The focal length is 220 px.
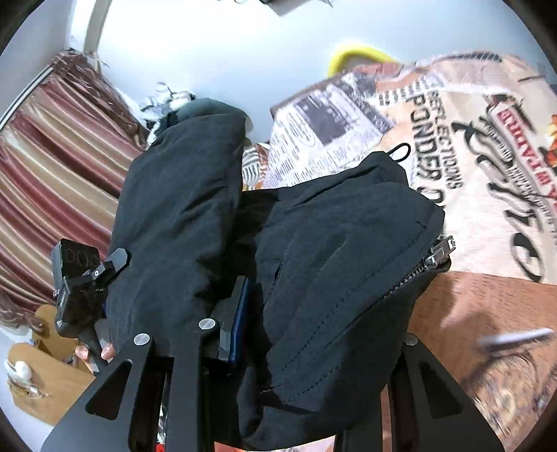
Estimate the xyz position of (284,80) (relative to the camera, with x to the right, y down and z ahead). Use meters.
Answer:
(0.043, -0.861, 1.069)

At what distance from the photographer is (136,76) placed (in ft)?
3.762

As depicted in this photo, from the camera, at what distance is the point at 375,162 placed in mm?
156

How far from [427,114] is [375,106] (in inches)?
4.52

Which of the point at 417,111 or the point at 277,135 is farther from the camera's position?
the point at 277,135

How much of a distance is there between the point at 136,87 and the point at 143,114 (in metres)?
0.282

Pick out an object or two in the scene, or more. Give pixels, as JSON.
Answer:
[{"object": "blanket", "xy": [472, 138]}, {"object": "jacket", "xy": [331, 261]}, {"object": "striped curtain", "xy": [58, 173]}]

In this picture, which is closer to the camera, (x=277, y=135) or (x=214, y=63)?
(x=277, y=135)

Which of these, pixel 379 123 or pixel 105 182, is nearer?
pixel 379 123

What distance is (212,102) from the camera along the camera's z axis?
3.950 feet

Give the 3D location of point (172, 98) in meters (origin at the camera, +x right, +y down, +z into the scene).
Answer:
(-0.766, -0.939, 1.252)

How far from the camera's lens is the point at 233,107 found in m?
1.301

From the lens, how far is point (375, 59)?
75.0 cm

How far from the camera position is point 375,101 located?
13.51 inches

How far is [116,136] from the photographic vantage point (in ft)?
4.107

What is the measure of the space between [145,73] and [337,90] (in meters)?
1.628

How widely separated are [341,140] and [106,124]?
1.854 meters

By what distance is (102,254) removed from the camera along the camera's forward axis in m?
1.180
